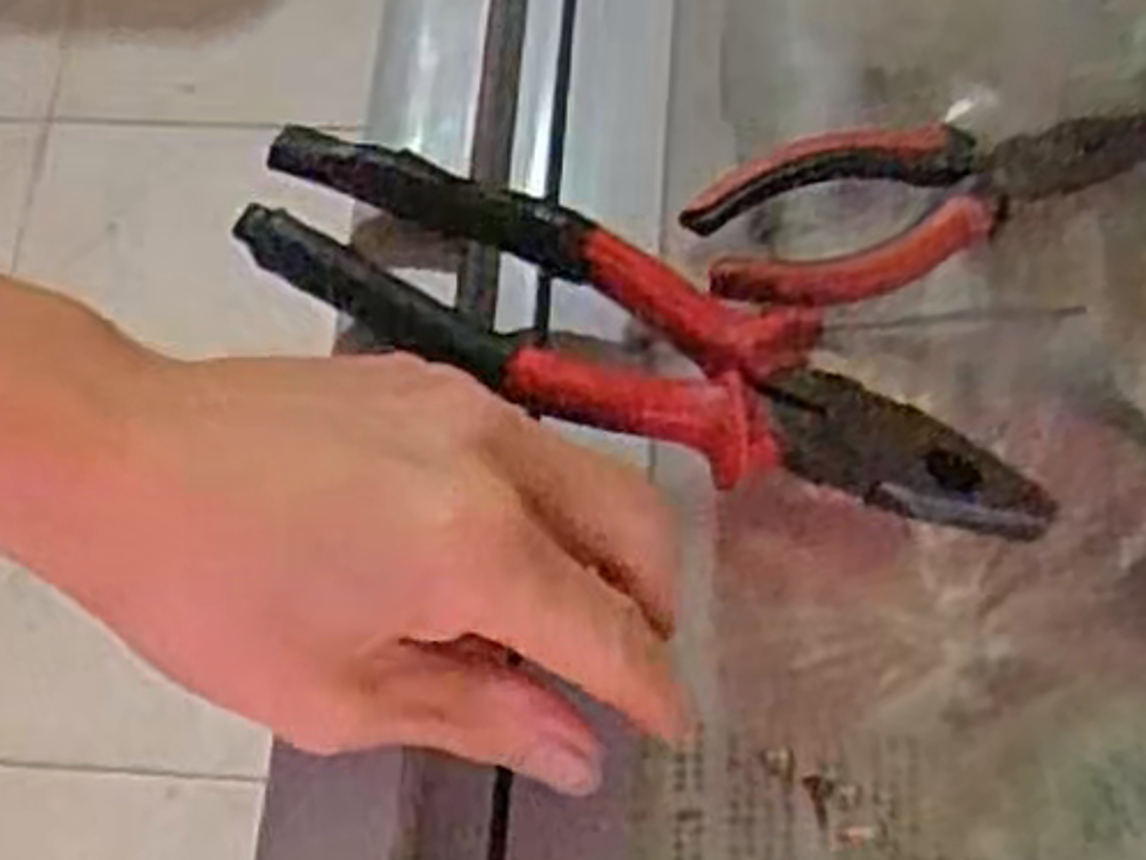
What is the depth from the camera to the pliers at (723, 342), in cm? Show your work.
Opposite edges: (267, 161), (1054, 518)
Real size across the line of sight ~ 22.2 cm
Apparent size = sqrt((1054 - 267)**2 + (518 - 161)**2) = 864 px
Focal length ~ 1640 px
Depth = focal length * real size / apparent size = 1640 * 22.2 / 864 = 42.1 cm
